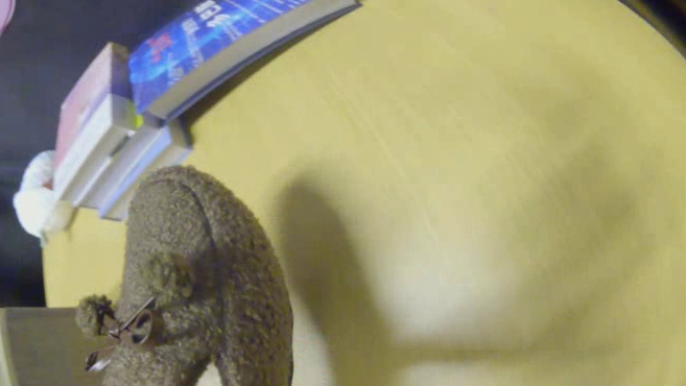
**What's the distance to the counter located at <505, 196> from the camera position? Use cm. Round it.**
22cm

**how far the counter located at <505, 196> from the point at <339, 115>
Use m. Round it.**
0.15m

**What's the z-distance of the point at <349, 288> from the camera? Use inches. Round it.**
10in

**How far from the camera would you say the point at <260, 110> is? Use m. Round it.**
0.33m

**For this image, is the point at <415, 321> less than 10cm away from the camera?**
no

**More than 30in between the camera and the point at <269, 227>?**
no

